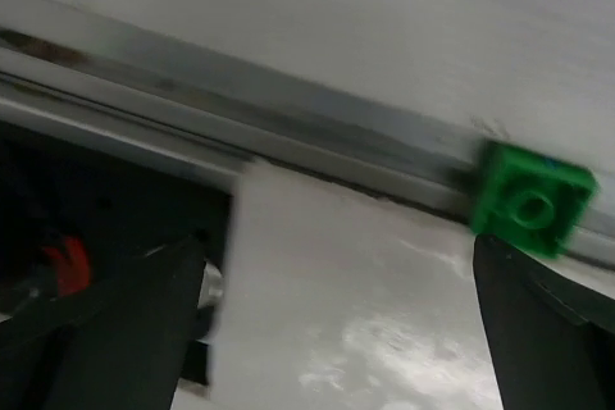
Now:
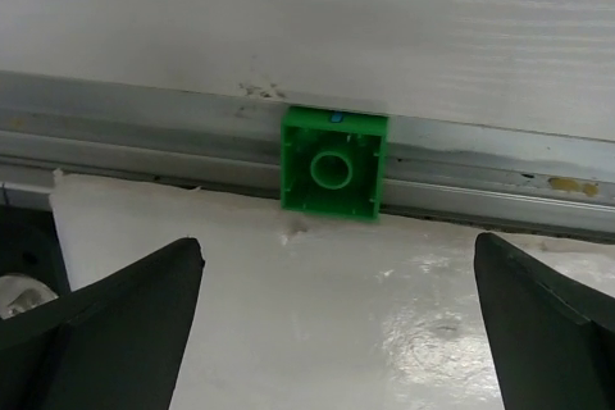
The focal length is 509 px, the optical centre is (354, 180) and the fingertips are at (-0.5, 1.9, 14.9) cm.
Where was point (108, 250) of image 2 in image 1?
[289, 244]
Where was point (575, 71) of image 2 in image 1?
out of view
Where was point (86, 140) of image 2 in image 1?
[281, 134]
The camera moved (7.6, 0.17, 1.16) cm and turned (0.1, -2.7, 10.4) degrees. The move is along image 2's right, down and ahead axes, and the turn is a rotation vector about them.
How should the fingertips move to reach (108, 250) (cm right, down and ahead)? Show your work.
Same point in image 1: (289, 244)
Lens distortion: small
Corrected for the turn = (289, 244) rotated by (-0.1, 2.7, -10.4) degrees = (326, 253)
Shift in x = 326 - 108 = 218 px
Pixels from centre = 326 - 354 = -28 px
Depth = (focal length × move right - pixels from centre × move ahead) / shift = (509 × 7.6 - (-28) × 1.16) / 218 = (3868.4 - (-32.48)) / 218 = 3900.88 / 218 = 17.9 cm
Right of the camera ≈ -8.8 cm
Down from the camera ≈ 2.5 cm
From the fingertips = (right, down, depth) - fingertips = (-8.8, 2.5, 17.9) - (-0.5, 1.9, 14.9) = (-8.3, 0.6, 3.0) cm
Would the fingertips close on that exact spot? no
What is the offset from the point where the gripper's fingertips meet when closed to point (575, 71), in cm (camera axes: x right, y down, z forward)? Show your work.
Same point in image 1: out of view, so can't triangulate
Depth by eye ≈ 14.0 cm
Right of the camera = (x - centre x) × depth / focal length = (575 - 354) × 14.0 / 509 = 6.1 cm
Down from the camera = (y - centre y) × depth / focal length = (71 - 180) × 14.0 / 509 = -3.0 cm
From the fingertips = (right, down, depth) - fingertips = (6.1, -3.0, 14.0) - (-0.5, 1.9, 14.9) = (6.6, -4.9, -0.9) cm
Would the fingertips close on that exact spot? no
